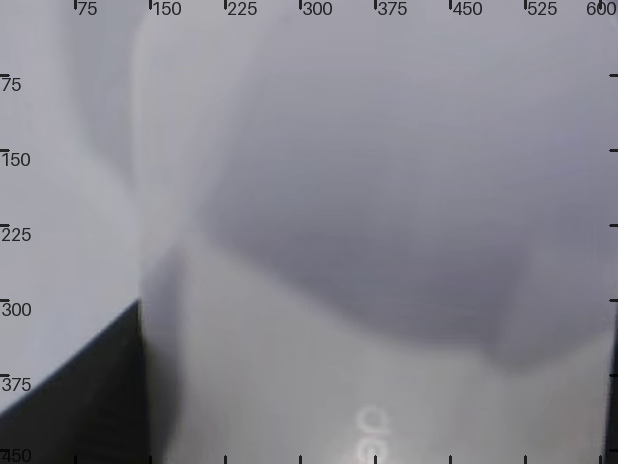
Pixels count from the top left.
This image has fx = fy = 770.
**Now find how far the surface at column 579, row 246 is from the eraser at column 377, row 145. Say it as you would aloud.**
Three centimetres.

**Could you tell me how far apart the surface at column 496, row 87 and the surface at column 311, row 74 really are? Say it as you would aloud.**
Two centimetres.

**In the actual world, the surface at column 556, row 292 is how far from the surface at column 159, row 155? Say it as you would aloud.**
Five centimetres.

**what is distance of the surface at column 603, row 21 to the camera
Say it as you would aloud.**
Nine centimetres.

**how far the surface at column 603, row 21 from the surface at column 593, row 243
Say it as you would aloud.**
Three centimetres.

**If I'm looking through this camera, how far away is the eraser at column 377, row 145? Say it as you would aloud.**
Nine centimetres.

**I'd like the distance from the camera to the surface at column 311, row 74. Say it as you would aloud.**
Nine centimetres.

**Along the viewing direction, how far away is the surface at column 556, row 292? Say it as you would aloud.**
Ten centimetres.

